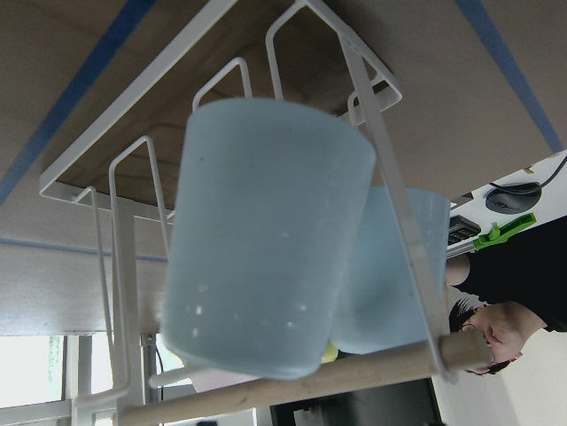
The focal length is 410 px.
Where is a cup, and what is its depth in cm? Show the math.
Position in the image: (276, 172)
Edges: (237, 371), (288, 102)
Size in pixels = √((288 − 237)² + (371 − 102)²) = 274 px
True size ≈ 8.4 cm
Depth = focal length × true size ÷ size in pixels = 410 × 8.4 ÷ 274 = 12.6 cm
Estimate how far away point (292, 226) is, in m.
0.129
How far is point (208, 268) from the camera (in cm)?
12.8
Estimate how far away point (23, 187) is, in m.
0.305
